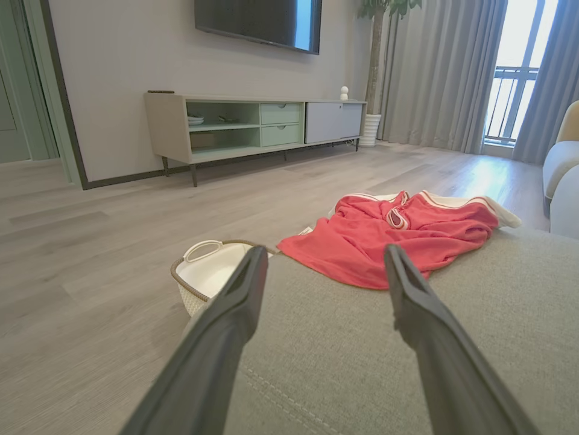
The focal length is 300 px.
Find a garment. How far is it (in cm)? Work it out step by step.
Pixel: (440, 227)
Endpoints: (279, 247), (491, 233)
Apparent span = sqrt((491 - 279)**2 + (247 - 233)**2) = 212 px
Physical span ~ 29.2 cm
Depth = focal length * physical span / apparent span = 300 * 29.2 / 212 = 41.3 cm
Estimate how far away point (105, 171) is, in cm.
167.4
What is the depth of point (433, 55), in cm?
345.4
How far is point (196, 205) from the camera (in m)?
1.513
